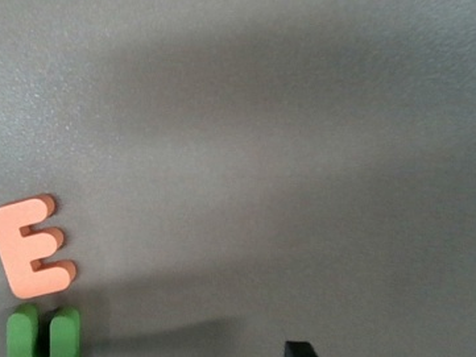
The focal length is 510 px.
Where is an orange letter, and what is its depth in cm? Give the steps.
Pixel: (23, 247)
Endpoints: (19, 202), (47, 293)
Apparent span = √((47 − 19)² + (293 − 202)²) = 95 px
True span ≈ 3.1 cm
Distance = focal length × true span ÷ apparent span = 510 × 3.1 ÷ 95 = 16.6 cm
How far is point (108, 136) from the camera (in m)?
0.164
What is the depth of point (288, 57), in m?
0.157
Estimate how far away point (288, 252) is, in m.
0.166
